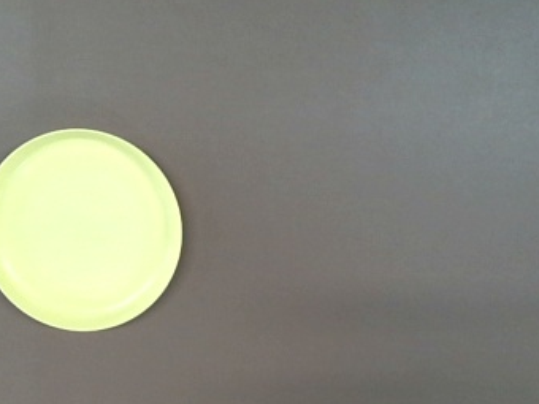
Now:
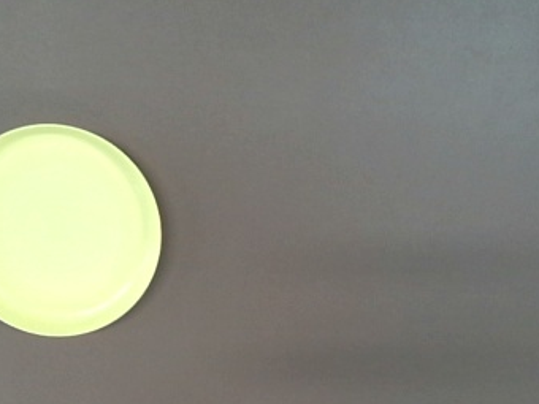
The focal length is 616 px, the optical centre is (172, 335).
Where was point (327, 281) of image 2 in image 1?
[336, 287]
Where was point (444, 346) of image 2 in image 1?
[446, 353]
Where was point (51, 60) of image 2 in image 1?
[86, 71]
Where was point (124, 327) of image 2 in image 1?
[142, 324]
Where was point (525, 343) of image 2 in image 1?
[522, 353]
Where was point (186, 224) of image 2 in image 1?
[205, 228]
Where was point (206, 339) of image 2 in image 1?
[220, 339]
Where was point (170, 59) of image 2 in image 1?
[196, 73]
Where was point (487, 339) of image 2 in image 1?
[486, 348]
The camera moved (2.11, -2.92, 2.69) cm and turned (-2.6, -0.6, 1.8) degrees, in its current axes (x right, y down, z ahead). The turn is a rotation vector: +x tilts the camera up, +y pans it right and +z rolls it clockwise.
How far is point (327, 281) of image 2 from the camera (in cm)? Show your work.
Same point in image 1: (336, 287)
Lens distortion: small
With the camera's turn undone = (336, 287) rotated by (2.6, 0.6, -1.8) degrees = (342, 253)
Parallax in y = 253 - 281 = -28 px
Pixels from centre = 253 - 335 = -82 px
Depth = (focal length * move down - pixels from centre * move ahead) / parallax = (616 * (-2.92) - (-82) * 2.69) / (-28) = (-1798.72 - (-220.58)) / (-28) = -1578.14 / (-28) = 56.4 cm
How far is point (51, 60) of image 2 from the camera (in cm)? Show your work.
Same point in image 1: (86, 71)
Lens distortion: small
With the camera's turn undone = (86, 71) rotated by (2.6, 0.6, -1.8) degrees = (82, 40)
Parallax in x = 82 - 51 = 31 px
Pixels from centre = 82 - 172 = -90 px
Depth = (focal length * move right - pixels from centre * move ahead) / parallax = (616 * 2.11 - (-90) * 2.69) / 31 = (1299.76 - (-242.1)) / 31 = 1541.86 / 31 = 49.7 cm
